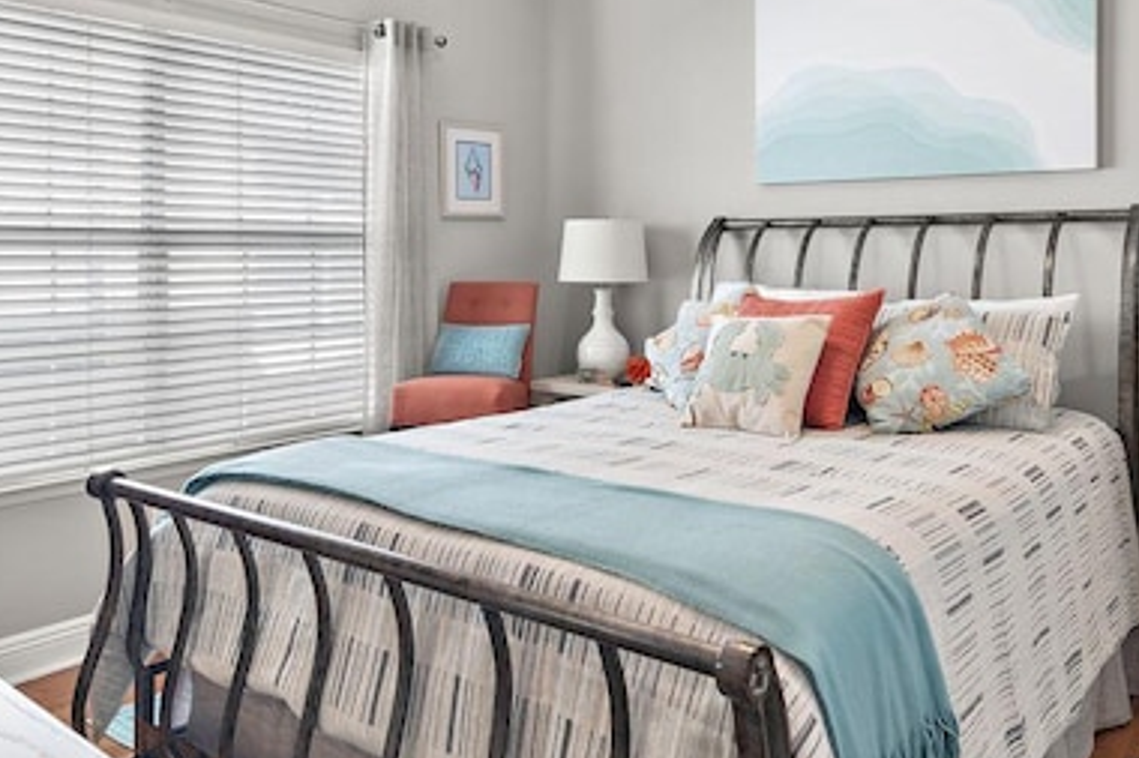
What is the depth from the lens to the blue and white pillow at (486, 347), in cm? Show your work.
Edge pixels: (434, 346), (525, 351)
Physical size parallel to the image plane ≈ 35.7 cm
Apparent size = sqrt((525 - 434)^2 + (351 - 346)^2) = 91 px
Focal length ≈ 970 px
Distance = focal length * physical size / apparent size = 970 * 35.7 / 91 = 380.5 cm
